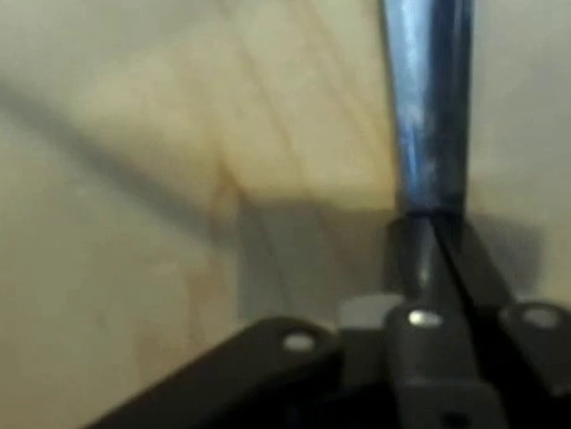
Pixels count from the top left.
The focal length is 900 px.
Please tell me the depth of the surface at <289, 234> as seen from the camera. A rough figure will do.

17 centimetres

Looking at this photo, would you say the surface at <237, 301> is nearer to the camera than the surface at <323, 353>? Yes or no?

No

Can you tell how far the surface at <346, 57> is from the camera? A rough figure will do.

16 centimetres

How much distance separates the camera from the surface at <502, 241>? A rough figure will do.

18 centimetres

